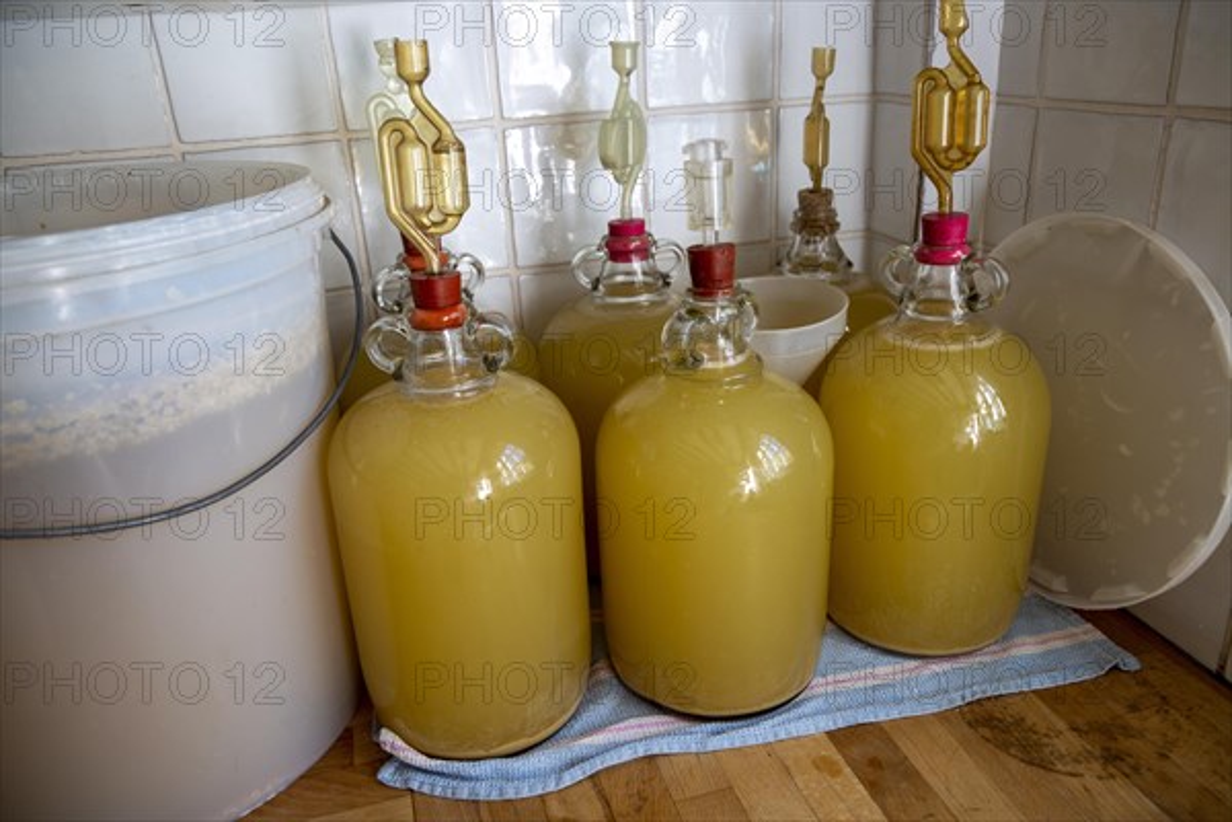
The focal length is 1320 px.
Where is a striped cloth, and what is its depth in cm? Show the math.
Location: (816, 707)
Endpoints: (385, 781), (1124, 652)
Size in pixels = sqrt((1124 - 385)**2 + (781 - 652)**2) = 750 px
True size ~ 51.6 cm
Depth = focal length * true size / size in pixels = 1320 * 51.6 / 750 = 90.8 cm
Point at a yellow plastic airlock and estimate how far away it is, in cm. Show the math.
Location: (421, 163)
Endpoints: (409, 42), (434, 270)
Size in pixels = sqrt((434 - 409)**2 + (270 - 42)**2) = 229 px
True size ~ 13.7 cm
Depth = focal length * true size / size in pixels = 1320 * 13.7 / 229 = 79.0 cm
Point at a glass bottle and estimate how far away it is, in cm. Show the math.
Location: (460, 535)
Endpoints: (432, 276), (489, 753)
Size in pixels = sqrt((489 - 432)**2 + (753 - 276)**2) = 480 px
True size ~ 30.4 cm
Depth = focal length * true size / size in pixels = 1320 * 30.4 / 480 = 83.6 cm
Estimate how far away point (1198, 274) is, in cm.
85.0
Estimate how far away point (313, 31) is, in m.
0.971
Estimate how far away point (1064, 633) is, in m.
0.955
